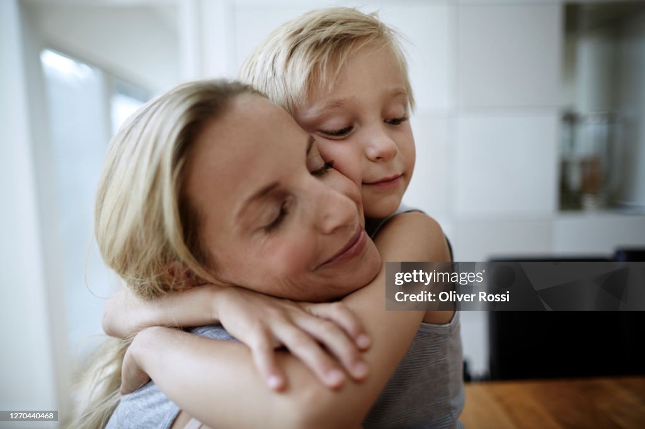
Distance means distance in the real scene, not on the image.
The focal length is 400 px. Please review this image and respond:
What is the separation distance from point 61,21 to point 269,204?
1.77m

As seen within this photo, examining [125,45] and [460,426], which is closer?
[460,426]

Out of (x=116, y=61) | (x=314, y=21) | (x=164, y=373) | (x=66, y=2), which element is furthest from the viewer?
(x=116, y=61)

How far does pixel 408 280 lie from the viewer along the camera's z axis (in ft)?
1.24

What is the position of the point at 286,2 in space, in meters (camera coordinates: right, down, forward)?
(-0.12, -0.73, 1.39)

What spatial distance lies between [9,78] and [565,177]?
1956 millimetres

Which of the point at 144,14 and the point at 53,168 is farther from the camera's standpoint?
the point at 144,14

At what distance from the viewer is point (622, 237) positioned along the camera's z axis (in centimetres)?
155

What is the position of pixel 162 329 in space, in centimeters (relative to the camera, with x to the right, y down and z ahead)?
(-15, 11, 39)

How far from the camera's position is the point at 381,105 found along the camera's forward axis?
0.43m

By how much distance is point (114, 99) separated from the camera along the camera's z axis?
2156 mm

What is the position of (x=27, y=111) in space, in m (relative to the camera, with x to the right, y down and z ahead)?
(-0.96, -0.34, 1.31)

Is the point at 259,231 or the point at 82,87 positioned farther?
the point at 82,87

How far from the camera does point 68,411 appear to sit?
1.46 meters

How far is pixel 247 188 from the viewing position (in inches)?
12.6

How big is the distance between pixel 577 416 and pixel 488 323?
1.08ft

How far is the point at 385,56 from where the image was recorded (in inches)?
17.6

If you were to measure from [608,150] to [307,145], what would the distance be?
1.45 meters

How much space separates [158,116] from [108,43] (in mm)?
2122

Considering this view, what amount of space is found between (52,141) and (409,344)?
161 cm

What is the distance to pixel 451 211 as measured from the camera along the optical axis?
5.00 ft

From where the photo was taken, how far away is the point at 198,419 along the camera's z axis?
0.32 m

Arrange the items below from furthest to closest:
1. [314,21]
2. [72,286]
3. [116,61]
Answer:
[116,61] > [72,286] > [314,21]
